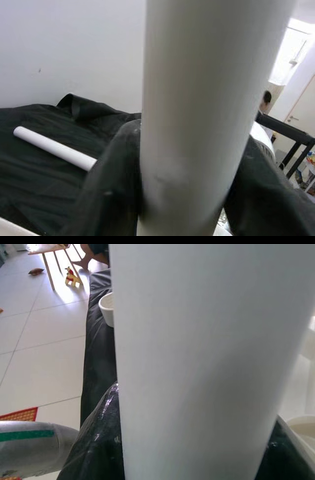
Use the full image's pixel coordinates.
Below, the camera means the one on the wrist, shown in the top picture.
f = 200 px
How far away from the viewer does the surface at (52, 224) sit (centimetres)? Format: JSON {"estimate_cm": 32.0}
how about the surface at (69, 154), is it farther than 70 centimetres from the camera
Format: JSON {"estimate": false}
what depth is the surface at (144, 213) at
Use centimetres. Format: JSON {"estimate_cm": 6.6}
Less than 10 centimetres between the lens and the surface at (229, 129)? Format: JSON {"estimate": true}
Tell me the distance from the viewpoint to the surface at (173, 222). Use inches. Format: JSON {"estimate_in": 2.5}
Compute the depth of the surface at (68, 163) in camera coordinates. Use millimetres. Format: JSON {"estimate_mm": 468}
